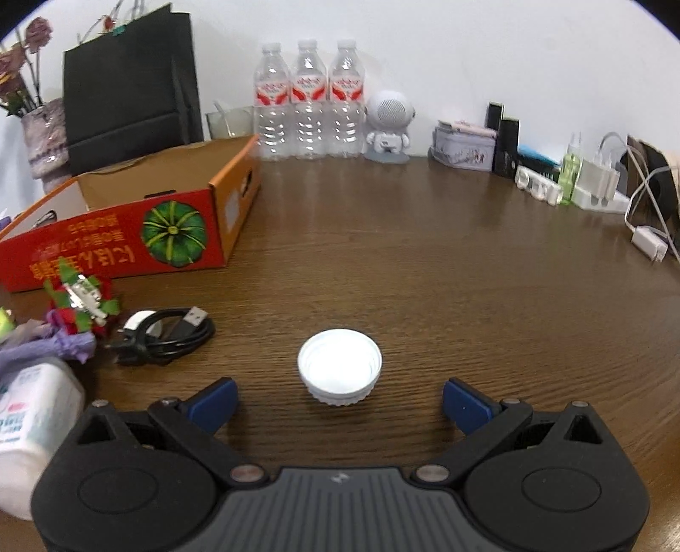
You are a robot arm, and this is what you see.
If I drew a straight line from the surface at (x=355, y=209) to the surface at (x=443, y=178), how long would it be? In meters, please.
The estimated distance from the surface at (x=443, y=178) to the surface at (x=355, y=209) is 0.210 m.
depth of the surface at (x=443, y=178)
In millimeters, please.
The distance between the lens and the surface at (x=443, y=178) is 456 mm.
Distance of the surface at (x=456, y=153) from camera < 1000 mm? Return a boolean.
true
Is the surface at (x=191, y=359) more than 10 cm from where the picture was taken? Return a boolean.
true
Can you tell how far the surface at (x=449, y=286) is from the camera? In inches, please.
The surface at (x=449, y=286) appears at a camera distance of 9.1 in.
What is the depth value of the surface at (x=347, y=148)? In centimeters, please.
The camera is separated from the surface at (x=347, y=148) by 53.3 cm.
